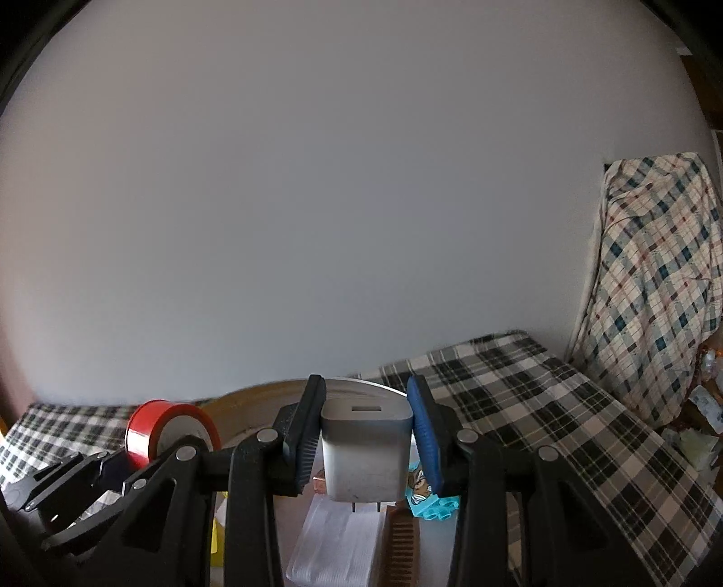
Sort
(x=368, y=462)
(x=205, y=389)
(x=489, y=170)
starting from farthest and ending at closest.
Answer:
(x=205, y=389), (x=489, y=170), (x=368, y=462)

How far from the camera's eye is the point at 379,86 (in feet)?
0.805

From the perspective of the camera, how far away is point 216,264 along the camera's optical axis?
290 millimetres

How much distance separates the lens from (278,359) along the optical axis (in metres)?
0.344

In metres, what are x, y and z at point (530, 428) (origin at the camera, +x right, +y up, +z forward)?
(0.167, -0.117, 0.223)

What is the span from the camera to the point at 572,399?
240 mm

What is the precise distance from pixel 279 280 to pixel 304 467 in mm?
263

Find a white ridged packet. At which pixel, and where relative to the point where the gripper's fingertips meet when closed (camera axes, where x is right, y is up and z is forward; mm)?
(339, 542), offset (-18, -130, 20)

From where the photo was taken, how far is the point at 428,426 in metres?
0.084

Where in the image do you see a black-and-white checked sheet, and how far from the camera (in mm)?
[542,406], 247 mm

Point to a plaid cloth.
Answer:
[654, 280]

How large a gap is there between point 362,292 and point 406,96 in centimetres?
24.9

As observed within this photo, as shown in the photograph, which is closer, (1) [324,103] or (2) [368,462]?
(2) [368,462]

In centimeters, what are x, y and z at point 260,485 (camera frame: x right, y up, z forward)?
(-2.6, -4.3, 5.6)

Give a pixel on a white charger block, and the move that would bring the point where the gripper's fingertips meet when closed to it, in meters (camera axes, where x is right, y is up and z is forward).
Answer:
[366, 451], offset (0.000, -0.016, -0.034)

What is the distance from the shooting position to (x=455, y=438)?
0.076 metres

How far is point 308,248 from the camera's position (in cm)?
30.4

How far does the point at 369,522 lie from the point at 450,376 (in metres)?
0.216

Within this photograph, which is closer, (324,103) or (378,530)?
(378,530)

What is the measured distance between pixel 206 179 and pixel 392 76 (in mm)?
249

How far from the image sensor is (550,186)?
0.324m
